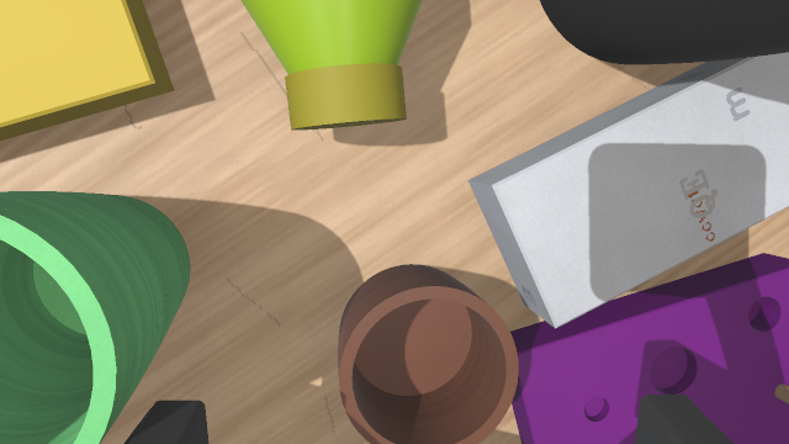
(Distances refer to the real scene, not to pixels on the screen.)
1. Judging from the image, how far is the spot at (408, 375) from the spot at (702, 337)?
0.092 m
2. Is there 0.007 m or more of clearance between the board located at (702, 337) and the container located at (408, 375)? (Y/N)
N
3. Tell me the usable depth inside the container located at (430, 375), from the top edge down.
0.031 m
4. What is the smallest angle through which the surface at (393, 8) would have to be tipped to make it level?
46°
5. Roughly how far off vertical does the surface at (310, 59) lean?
47°
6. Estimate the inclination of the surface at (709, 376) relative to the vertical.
90°
